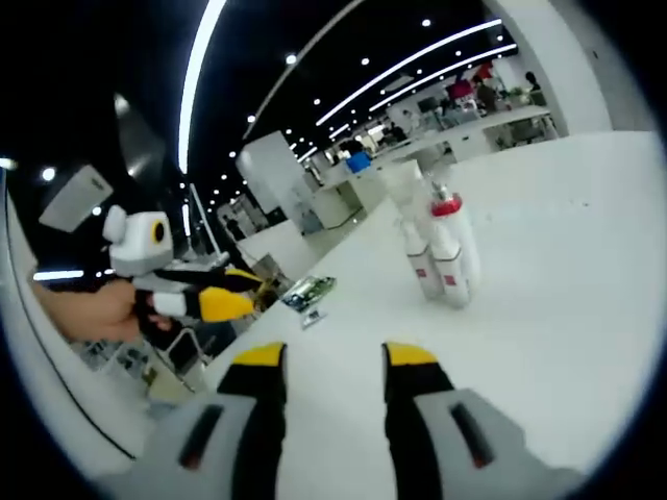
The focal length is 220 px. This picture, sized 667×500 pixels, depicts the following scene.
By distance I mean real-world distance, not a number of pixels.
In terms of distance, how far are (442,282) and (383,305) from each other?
0.112 m

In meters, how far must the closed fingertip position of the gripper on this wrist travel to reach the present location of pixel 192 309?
0.144

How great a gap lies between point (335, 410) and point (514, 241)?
35.9 cm

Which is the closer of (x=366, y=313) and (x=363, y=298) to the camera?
(x=366, y=313)

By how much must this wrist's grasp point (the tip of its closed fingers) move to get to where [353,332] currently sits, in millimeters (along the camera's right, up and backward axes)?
(18, -78, -192)

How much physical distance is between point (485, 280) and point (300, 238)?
2037 mm

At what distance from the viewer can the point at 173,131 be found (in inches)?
84.10

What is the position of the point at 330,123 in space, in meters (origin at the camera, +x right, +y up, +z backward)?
(-0.102, 3.116, -4.871)

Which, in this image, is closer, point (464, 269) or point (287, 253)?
point (464, 269)

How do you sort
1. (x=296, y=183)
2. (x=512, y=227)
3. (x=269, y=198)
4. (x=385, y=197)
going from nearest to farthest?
(x=512, y=227), (x=385, y=197), (x=296, y=183), (x=269, y=198)

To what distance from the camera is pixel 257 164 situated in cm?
418.8

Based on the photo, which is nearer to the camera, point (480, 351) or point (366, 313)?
point (480, 351)

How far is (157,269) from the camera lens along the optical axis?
188 millimetres

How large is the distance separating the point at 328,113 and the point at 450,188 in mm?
5206

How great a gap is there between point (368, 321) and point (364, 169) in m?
2.923

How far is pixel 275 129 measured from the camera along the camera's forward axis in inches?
176.85

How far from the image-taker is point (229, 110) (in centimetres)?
279.5

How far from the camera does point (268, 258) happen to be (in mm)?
1990

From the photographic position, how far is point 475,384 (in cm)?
14.4

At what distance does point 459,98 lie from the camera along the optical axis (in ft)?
10.445

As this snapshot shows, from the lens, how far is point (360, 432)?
16.3cm

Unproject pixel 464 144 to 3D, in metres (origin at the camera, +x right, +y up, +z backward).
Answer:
(1.263, 1.006, -1.687)

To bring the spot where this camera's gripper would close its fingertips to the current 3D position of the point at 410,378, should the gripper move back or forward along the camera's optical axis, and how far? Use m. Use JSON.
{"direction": "back", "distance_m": 0.053}

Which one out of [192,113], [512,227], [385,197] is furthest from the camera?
[385,197]

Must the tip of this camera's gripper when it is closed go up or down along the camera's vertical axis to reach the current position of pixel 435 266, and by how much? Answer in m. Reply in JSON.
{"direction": "up", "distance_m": 0.031}

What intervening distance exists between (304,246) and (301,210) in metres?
2.484

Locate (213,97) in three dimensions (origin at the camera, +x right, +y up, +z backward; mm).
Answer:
(-1740, 2142, -2204)
